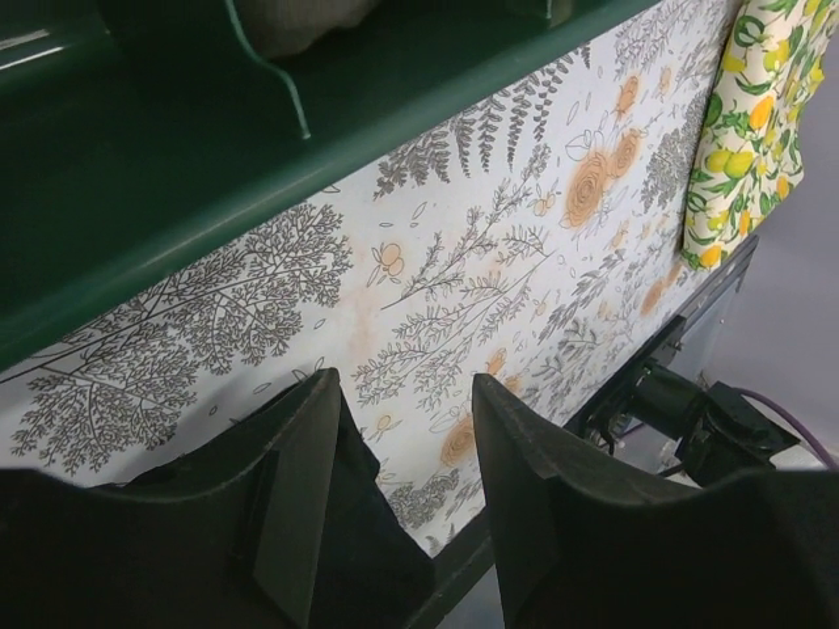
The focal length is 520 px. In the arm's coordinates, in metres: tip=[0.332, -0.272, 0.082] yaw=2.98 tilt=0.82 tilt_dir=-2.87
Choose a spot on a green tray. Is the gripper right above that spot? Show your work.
Green tray: at (155, 140)
Where the gripper would land: (287, 302)
Gap right in the picture ≈ -0.051 m
Gap up in the picture ≈ 0.075 m
Picture right, in the arm's axes = (cos(yaw), sin(yaw)) = (cos(2.98), sin(2.98)) = (-0.987, 0.161)
Picture up, in the arm's axes = (-sin(yaw), cos(yaw)) = (-0.161, -0.987)
Move = gap right × picture right + gap up × picture up = -0.051 × (-0.987, 0.161) + 0.075 × (-0.161, -0.987) = (0.038, -0.082) m
New position = tip + move = (0.332, -0.272) + (0.038, -0.082) = (0.370, -0.354) m
Length of the move = √(0.038² + (-0.082)²) = 0.090 m
Lined up (within 0.02 m)? 0.090 ≥ 0.02, so no
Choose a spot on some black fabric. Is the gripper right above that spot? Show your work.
Black fabric: at (374, 582)
Where the gripper would land: (287, 302)
Gap right in the picture ≈ 0.016 m
Gap up in the picture ≈ -0.171 m
Picture right, in the arm's axes = (cos(yaw), sin(yaw)) = (cos(2.98), sin(2.98)) = (-0.987, 0.161)
Picture up, in the arm's axes = (-sin(yaw), cos(yaw)) = (-0.161, -0.987)
Move = gap right × picture right + gap up × picture up = 0.016 × (-0.987, 0.161) + (-0.171) × (-0.161, -0.987) = (0.012, 0.171) m
New position = tip + move = (0.332, -0.272) + (0.012, 0.171) = (0.344, -0.101) m
Length of the move = √(0.012² + 0.171²) = 0.171 m
Lined up (within 0.02 m)? 0.171 ≥ 0.02, so no
